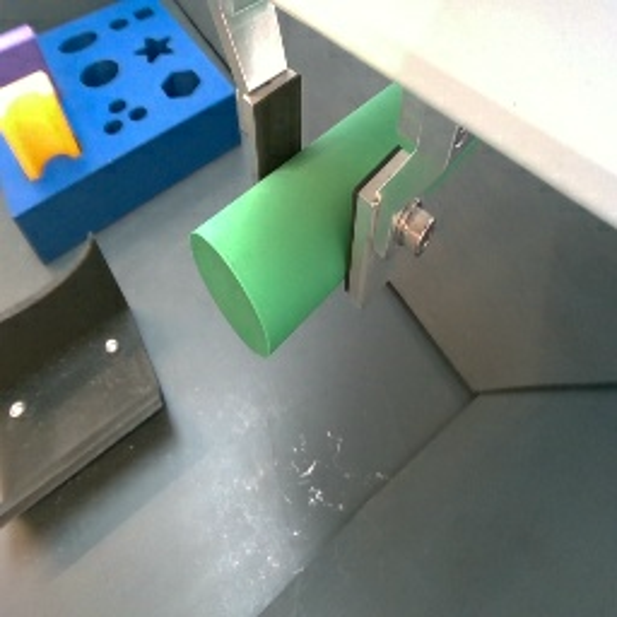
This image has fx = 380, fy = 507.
Prompt: Please tell me the depth of point (78, 408) as seen from the camera. Tell me briefly.
Response: Roughly 11.6 in.

Prompt: Please tell me the depth of point (102, 401) as seen from the camera. Tell me briefly.
Response: Roughly 11.7 in.

Prompt: Please tell me the depth of point (560, 471) as seen from the camera. Tell me briefly.
Response: Roughly 8.4 in.

Prompt: Please tell me the depth of point (608, 191) as seen from the camera. Tell me briefly.
Response: Roughly 2.1 in.

Prompt: Please tell me the depth of point (567, 379) as seen from the camera. Tell me briefly.
Response: Roughly 10.0 in.

